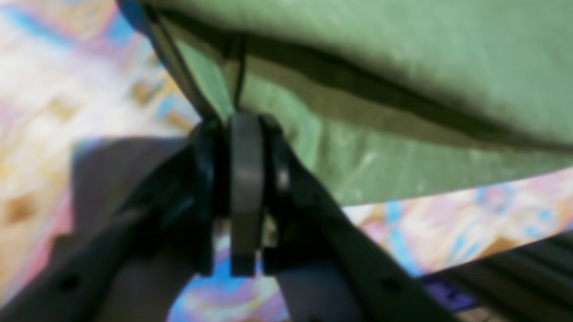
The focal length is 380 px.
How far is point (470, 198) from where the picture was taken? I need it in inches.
5.6 in
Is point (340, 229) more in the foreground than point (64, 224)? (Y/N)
Y
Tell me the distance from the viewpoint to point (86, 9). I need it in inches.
3.7 in
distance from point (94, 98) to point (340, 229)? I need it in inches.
2.9 in
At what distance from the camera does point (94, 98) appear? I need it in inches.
3.8 in
